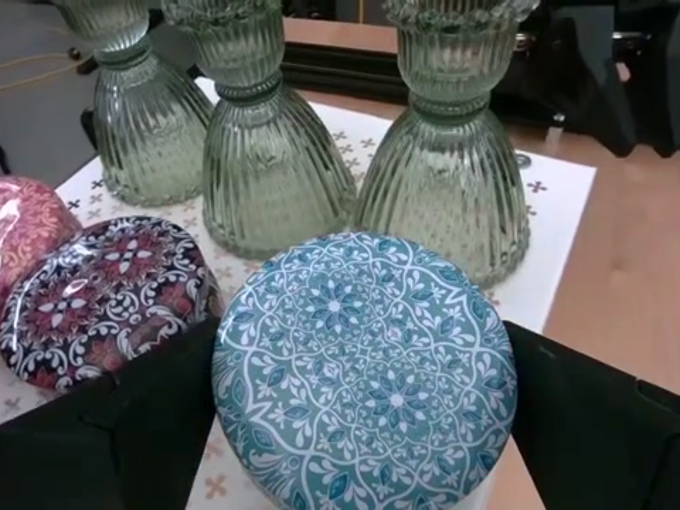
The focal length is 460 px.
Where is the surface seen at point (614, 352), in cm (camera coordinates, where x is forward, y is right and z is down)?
(31.4, 18.3, 6.5)

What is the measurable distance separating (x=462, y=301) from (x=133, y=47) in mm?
164

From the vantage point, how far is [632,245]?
371 mm

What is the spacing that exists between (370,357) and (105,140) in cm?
17.3

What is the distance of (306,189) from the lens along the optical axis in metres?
0.18

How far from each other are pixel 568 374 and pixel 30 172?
2.37 meters

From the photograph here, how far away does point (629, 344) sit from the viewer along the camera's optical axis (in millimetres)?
317

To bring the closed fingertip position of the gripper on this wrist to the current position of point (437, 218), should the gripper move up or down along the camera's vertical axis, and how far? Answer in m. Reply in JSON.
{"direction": "up", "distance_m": 0.032}

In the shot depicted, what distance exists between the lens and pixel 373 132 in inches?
9.19

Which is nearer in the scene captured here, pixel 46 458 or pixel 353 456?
pixel 46 458

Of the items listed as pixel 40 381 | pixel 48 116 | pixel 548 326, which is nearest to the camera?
pixel 40 381

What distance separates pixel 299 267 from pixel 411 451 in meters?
0.04

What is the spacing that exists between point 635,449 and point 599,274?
33.0 cm

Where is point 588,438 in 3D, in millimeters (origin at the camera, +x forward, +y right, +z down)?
(74, 39, 29)

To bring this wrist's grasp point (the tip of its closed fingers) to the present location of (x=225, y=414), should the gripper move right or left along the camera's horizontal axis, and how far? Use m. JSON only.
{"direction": "left", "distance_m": 0.025}

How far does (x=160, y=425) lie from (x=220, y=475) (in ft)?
0.24

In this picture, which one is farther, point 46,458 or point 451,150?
point 451,150

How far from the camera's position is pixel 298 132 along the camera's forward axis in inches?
6.61

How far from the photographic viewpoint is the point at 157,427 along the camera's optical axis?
70 millimetres

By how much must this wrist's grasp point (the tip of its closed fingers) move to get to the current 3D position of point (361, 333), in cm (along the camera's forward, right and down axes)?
(-1.9, 0.1, -0.5)

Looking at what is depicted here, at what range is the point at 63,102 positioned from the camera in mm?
2319

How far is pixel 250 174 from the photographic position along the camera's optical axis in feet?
0.55

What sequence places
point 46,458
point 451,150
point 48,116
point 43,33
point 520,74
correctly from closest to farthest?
point 46,458, point 451,150, point 520,74, point 48,116, point 43,33

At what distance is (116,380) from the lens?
0.07 metres

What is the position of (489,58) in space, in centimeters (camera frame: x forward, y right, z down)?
(12.6, 4.0, -5.3)

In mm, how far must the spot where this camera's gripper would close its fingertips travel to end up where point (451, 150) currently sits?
71

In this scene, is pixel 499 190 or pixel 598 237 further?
pixel 598 237
